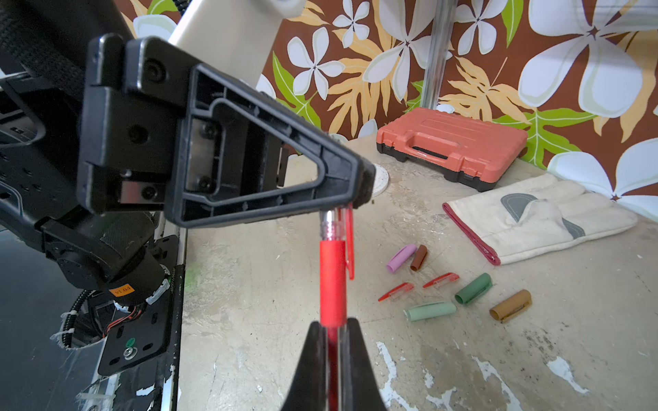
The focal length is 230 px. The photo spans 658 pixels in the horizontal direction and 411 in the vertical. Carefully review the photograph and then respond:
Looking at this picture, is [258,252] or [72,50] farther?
[258,252]

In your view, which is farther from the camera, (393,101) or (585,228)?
(393,101)

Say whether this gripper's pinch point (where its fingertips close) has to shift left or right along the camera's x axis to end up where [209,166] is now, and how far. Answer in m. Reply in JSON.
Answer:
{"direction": "left", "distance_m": 0.053}

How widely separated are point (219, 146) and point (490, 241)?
0.381 meters

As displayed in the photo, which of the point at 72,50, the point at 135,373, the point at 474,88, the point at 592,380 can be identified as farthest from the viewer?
the point at 474,88

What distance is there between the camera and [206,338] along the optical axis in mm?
289

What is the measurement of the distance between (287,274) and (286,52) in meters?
0.442

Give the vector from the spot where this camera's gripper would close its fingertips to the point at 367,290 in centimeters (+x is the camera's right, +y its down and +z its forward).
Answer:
(5.5, 5.9, 22.1)

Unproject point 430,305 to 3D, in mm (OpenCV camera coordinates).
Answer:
(127, 115, 285)

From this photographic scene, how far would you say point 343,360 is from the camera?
0.267ft

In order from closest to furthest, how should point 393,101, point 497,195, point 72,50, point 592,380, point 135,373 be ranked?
point 72,50, point 592,380, point 135,373, point 497,195, point 393,101

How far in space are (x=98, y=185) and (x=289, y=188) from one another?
0.236 feet

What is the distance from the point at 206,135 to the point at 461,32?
0.740 m

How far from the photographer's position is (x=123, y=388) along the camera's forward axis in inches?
10.08

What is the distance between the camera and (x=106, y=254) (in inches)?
9.76

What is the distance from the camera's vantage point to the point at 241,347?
0.916 feet

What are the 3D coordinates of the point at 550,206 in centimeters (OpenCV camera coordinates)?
(36.0, 0.2, 37.2)

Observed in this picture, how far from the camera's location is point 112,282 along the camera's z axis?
0.911 feet

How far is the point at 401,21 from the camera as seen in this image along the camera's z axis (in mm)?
581

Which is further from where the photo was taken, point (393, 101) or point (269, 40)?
point (393, 101)

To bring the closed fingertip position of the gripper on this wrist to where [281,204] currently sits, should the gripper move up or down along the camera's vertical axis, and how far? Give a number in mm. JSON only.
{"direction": "up", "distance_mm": 51}

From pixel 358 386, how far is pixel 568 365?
12.41 inches

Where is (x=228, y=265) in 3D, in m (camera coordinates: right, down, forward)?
(-0.159, 0.090, 0.369)

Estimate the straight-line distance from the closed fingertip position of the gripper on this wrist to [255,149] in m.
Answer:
0.090

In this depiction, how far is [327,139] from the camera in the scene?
0.275ft

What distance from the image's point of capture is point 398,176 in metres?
0.500

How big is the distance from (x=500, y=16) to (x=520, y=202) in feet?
1.313
